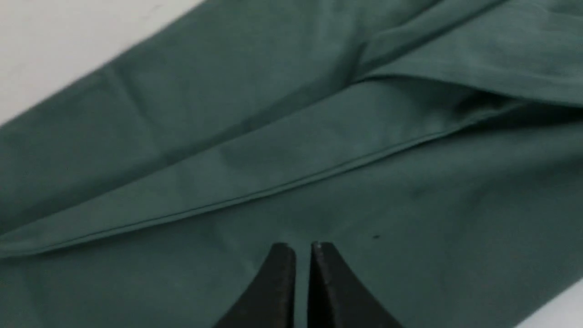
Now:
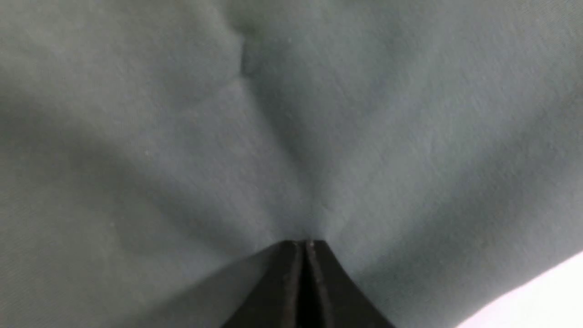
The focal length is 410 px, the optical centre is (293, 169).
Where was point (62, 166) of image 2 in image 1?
[175, 276]
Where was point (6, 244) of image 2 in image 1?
[148, 313]
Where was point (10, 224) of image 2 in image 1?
[150, 304]
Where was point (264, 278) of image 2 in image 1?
on the gripper
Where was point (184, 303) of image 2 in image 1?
out of view
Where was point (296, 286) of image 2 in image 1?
on the gripper
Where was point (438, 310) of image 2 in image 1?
out of view
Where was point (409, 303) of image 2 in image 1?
out of view
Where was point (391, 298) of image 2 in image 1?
out of view
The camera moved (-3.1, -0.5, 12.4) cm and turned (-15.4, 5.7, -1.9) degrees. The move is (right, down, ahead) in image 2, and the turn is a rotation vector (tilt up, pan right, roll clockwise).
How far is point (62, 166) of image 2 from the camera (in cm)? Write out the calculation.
Same point in image 1: (175, 276)
Lens distortion: small
Without the rotation = (175, 276) rotated by (15.4, -5.7, 1.9) degrees = (132, 160)
Disparity in x = 132 - 62 = 70 px
Pixels from centre = 132 - 293 = -161 px
Depth = (focal length * move right - pixels from centre * move ahead) / disparity = (410 * (-3.1) - (-161) * 12.4) / 70 = (-1271 - (-1996.4)) / 70 = 725.4 / 70 = 10.4 cm
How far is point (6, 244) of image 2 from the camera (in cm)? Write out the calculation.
Same point in image 1: (148, 313)
Lens distortion: small
Without the rotation = (148, 313) rotated by (15.4, -5.7, 1.9) degrees = (107, 195)
Disparity in x = 107 - 6 = 101 px
Pixels from centre = 107 - 293 = -186 px
Depth = (focal length * move right - pixels from centre * move ahead) / disparity = (410 * (-3.1) - (-186) * 12.4) / 101 = (-1271 - (-2306.4)) / 101 = 1035.4 / 101 = 10.3 cm
